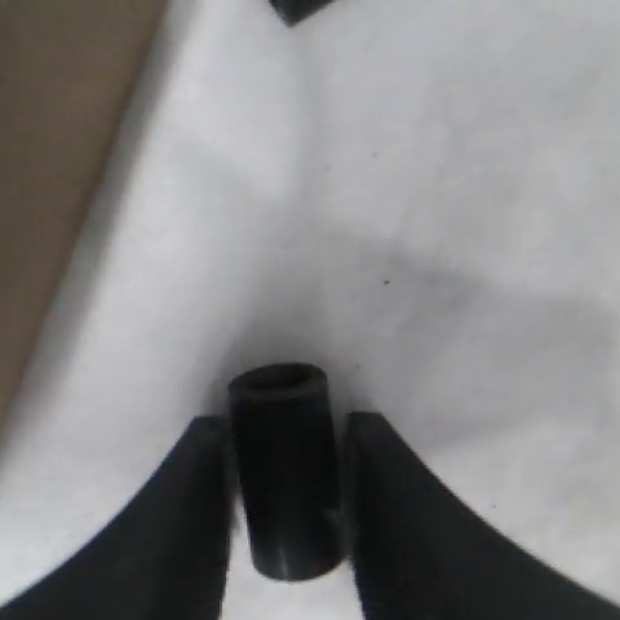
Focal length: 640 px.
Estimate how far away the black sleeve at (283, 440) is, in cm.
10.9
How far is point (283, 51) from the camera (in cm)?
11.4
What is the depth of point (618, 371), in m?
0.123
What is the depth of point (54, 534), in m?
0.133
